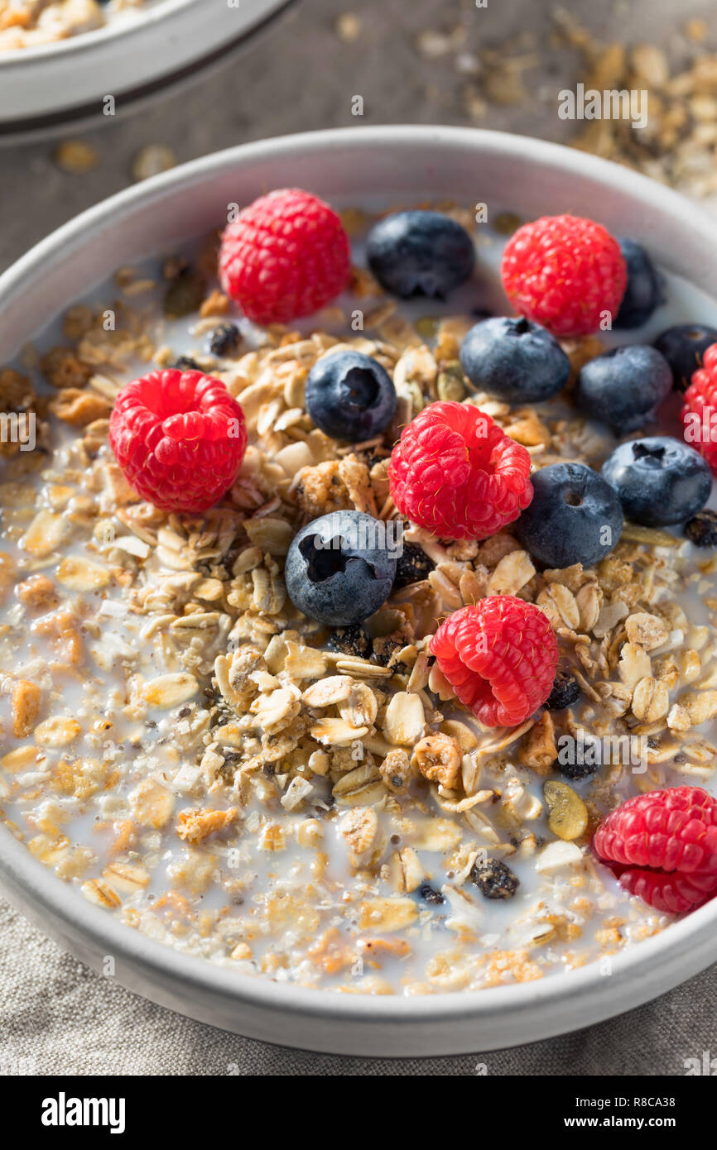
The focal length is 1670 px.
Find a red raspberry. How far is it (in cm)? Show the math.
Pixel: (459, 472)
Edges: (401, 437), (520, 510)
Span in the image = √((520 - 401)² + (510 - 437)²) = 140 px
True span ≈ 2.0 cm
Depth = focal length · true span / span in the image = 1670 · 2.0 / 140 = 23.9 cm
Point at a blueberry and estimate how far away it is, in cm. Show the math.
Pixel: (339, 568)
Edges: (315, 619), (366, 515)
Span in the image = √((366 - 315)² + (619 - 515)²) = 116 px
True span ≈ 1.6 cm
Depth = focal length · true span / span in the image = 1670 · 1.6 / 116 = 23.0 cm
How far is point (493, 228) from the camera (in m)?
0.283
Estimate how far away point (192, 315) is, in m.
0.275
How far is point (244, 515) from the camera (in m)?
0.252
